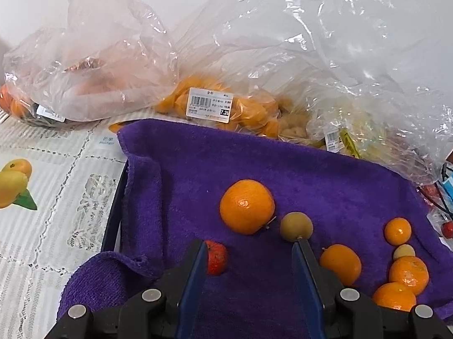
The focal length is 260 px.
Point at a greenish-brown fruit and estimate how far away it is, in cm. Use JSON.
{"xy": [296, 226], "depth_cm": 20.2}
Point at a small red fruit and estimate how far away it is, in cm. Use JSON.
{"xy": [216, 258], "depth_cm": 16.2}
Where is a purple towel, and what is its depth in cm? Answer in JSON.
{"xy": [338, 180], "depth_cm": 29.6}
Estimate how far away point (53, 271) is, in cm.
13.1
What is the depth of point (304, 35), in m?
0.133
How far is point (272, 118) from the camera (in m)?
0.318
